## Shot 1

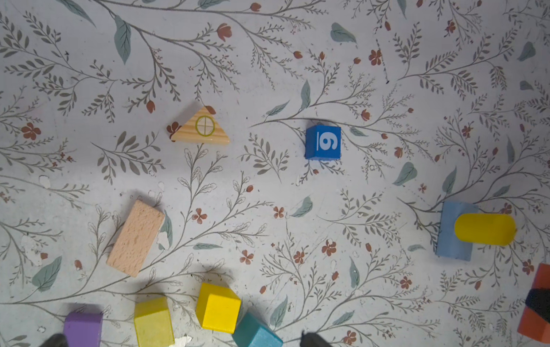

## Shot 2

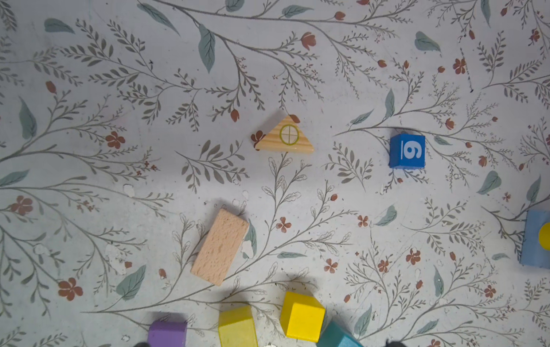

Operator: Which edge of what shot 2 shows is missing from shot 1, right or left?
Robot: left
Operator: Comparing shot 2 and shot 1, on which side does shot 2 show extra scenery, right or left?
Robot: left
